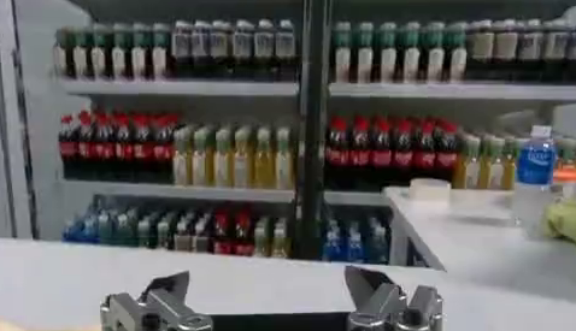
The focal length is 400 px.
Is the spot at 58,59 nearer the camera than the spot at 156,6 is?
A) Yes B) No
Answer: A)
Quick check: how far is the spot at 541,329 from the spot at 309,42?
A) 94 cm B) 67 cm
Answer: A)
Tell me the distance from the camera to the spot at 309,42.
A) 233 cm B) 31 cm C) 119 cm D) 61 cm
Answer: C)
For this image, is the camera closer to the spot at 541,329 or not, when compared with the spot at 558,135?
A) Yes B) No
Answer: A)
how far away is the spot at 523,6 from the camera in this shot
A) 261 cm B) 153 cm C) 52 cm D) 89 cm
Answer: B)
What's the straight distance from the spot at 270,223 over to the spot at 156,6?
A) 141 cm B) 45 cm C) 96 cm D) 66 cm
Answer: C)
